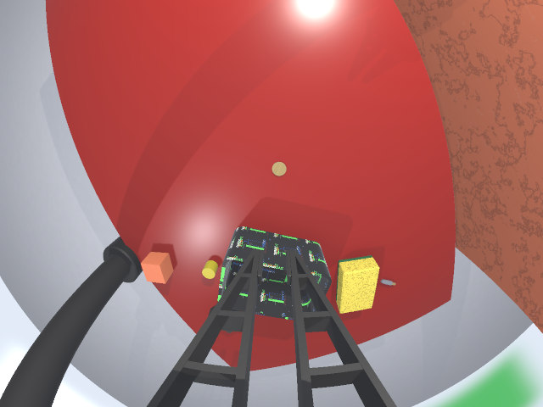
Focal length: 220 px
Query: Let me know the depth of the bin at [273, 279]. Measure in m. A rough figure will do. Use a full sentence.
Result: The camera is separated from the bin at [273, 279] by 0.38 meters.
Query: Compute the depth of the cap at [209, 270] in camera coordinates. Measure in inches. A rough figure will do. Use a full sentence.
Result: The cap at [209, 270] appears at a camera distance of 14 inches.
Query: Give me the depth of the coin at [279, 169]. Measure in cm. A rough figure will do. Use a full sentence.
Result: The coin at [279, 169] appears at a camera distance of 32 centimeters.
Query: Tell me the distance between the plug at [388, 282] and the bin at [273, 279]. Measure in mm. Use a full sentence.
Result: The distance separating the plug at [388, 282] and the bin at [273, 279] is roughly 225 millimeters.
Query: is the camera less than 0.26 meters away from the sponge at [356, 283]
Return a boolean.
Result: False
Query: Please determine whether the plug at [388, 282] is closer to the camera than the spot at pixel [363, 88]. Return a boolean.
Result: False
